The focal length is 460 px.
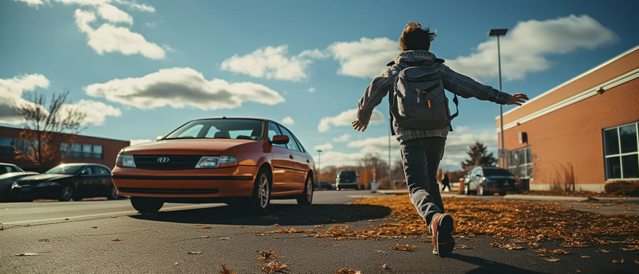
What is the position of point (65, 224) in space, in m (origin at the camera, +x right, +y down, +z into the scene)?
(-2.90, 1.00, 5.23)

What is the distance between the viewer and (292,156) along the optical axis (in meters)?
8.62

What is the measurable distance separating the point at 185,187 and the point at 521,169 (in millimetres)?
28097

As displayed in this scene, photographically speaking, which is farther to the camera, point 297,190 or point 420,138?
point 297,190

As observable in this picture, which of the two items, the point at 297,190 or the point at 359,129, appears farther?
the point at 297,190

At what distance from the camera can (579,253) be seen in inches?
142

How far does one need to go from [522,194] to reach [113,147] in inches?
2003

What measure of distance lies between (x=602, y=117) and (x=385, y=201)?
14.1 m

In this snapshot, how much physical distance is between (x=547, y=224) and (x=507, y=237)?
1.21 meters

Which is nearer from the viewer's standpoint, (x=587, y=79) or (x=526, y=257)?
(x=526, y=257)

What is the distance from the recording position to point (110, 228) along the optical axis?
4891 mm

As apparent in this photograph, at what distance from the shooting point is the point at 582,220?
584cm

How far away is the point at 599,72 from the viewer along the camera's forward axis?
19906 millimetres

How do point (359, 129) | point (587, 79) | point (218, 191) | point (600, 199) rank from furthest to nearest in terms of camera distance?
point (587, 79) → point (600, 199) → point (218, 191) → point (359, 129)

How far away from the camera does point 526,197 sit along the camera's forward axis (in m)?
16.7

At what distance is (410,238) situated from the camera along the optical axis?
4.47 m

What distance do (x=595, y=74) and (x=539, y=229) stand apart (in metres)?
18.7

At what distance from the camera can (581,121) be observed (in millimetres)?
21828

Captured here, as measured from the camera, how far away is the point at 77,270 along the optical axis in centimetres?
294

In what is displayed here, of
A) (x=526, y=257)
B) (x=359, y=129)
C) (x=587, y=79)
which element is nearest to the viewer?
(x=526, y=257)

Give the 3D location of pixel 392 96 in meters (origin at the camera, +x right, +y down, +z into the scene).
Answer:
(0.59, -0.33, 3.70)

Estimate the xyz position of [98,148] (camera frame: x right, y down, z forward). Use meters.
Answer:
(-26.56, 1.44, 55.03)

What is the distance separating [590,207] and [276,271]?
8634mm
